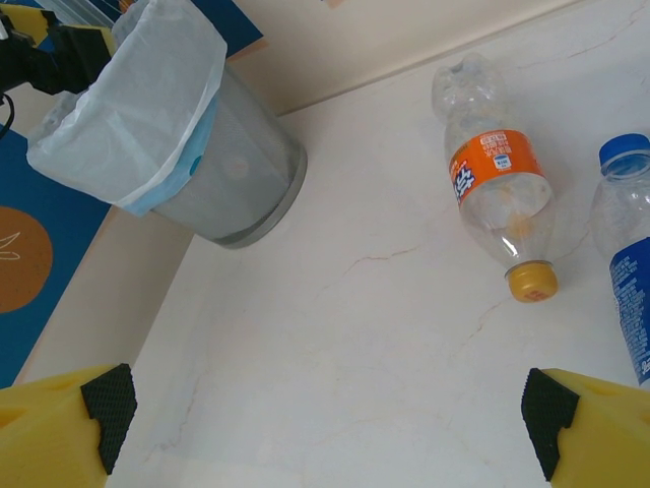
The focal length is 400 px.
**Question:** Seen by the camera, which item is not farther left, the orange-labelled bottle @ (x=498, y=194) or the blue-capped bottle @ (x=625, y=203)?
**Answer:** the blue-capped bottle

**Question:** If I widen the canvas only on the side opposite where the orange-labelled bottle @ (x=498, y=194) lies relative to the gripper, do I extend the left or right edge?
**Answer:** left

